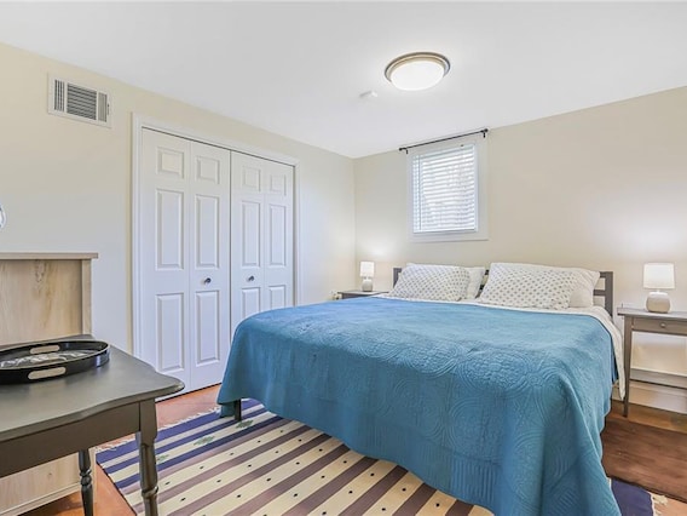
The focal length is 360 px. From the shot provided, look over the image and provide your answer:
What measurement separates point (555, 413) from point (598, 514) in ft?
0.93

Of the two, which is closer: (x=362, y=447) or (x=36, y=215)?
(x=362, y=447)

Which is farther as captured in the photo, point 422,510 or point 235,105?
point 235,105

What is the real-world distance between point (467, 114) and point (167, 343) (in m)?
3.22

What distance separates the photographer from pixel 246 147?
342cm

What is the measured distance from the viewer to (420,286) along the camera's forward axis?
3.46 m

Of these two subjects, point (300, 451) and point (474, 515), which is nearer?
point (474, 515)

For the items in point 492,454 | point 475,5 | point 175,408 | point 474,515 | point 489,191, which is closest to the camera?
point 492,454

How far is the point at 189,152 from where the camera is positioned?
9.86 feet

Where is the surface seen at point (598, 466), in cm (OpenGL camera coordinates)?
(80, -66, -118)

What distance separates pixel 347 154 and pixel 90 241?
3034mm

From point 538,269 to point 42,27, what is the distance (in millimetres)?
3714

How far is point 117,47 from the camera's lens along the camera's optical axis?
2165mm

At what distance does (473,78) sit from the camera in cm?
261

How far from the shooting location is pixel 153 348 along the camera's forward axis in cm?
277

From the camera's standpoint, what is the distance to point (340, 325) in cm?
210

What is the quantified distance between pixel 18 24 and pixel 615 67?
11.9 feet

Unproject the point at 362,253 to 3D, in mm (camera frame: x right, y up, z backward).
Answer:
(235, 55, -4709)

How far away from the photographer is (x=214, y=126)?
3.16 metres

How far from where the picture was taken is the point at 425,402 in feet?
4.98

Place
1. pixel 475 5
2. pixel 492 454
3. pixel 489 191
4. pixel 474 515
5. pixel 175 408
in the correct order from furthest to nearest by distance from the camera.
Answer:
pixel 489 191, pixel 175 408, pixel 475 5, pixel 474 515, pixel 492 454

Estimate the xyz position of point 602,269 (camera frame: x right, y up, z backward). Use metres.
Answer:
(2.15, -0.10, -3.10)

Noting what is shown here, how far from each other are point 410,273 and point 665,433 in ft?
6.89
